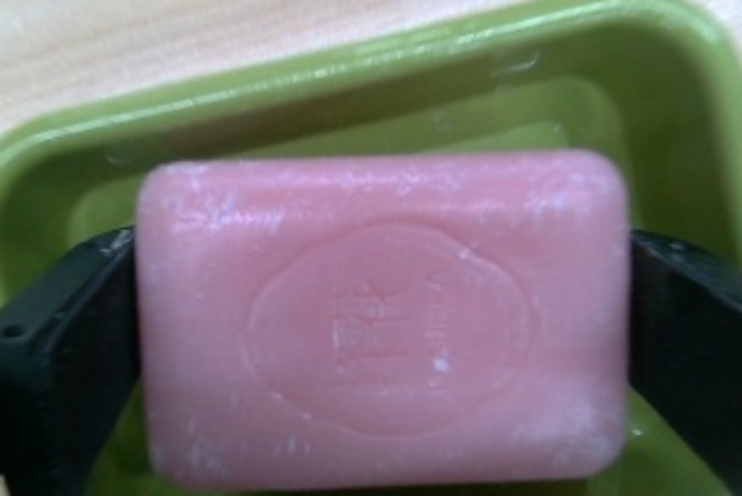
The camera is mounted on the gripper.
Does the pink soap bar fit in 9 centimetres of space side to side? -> Yes
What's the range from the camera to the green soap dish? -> ~9.1 centimetres
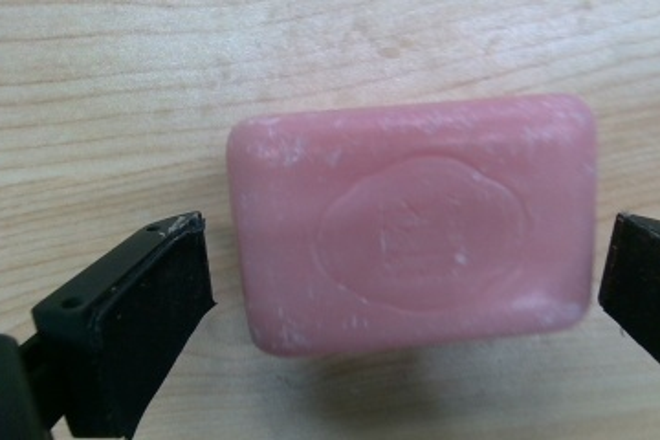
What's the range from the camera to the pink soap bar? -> ~7.8 centimetres
